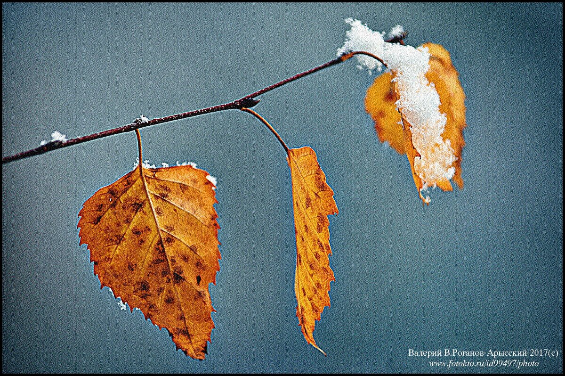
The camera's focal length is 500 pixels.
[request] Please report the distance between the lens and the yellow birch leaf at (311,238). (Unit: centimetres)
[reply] Approx. 11.0 centimetres
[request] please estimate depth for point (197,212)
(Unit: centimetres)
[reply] Approx. 11.2 centimetres
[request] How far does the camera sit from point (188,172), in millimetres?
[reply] Approx. 114 millimetres
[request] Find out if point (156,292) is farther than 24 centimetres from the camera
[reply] No
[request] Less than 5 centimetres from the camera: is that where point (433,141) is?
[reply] No
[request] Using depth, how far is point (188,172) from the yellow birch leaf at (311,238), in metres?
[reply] Approx. 0.032 metres
